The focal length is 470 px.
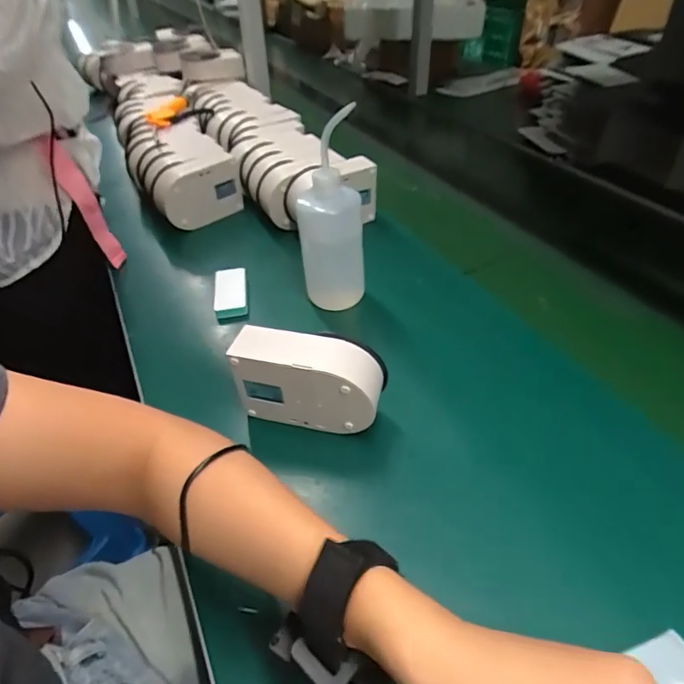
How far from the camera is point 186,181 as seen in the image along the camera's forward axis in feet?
2.424

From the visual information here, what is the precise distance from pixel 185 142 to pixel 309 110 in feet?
2.032

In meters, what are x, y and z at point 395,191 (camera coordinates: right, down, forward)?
(0.101, -0.284, 0.894)

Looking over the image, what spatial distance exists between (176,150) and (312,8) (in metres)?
1.134

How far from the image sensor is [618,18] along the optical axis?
4.631 feet

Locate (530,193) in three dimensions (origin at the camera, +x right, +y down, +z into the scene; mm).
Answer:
(353, -279, 889)

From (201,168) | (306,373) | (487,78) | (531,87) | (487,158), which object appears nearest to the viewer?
(306,373)

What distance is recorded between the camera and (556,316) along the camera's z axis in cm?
61.3

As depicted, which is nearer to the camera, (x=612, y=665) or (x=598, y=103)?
(x=612, y=665)

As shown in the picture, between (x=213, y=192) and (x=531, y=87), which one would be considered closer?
(x=213, y=192)

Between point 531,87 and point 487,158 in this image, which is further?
point 531,87

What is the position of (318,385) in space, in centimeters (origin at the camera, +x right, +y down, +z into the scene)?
(-2.1, 3.9, 42.4)

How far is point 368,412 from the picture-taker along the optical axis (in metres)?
0.432

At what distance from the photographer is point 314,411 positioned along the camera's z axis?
456mm

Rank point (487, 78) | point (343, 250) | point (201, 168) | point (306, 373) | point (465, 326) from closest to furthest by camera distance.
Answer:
point (306, 373) < point (343, 250) < point (465, 326) < point (201, 168) < point (487, 78)

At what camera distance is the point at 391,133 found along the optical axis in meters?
1.041

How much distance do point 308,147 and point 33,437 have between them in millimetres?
635

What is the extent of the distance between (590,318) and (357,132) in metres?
0.764

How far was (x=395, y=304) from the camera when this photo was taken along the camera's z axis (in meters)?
0.639

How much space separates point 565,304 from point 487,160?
0.468 meters

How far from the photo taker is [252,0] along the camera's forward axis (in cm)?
101.4

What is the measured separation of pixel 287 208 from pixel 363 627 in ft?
2.054

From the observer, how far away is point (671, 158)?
76.7 cm
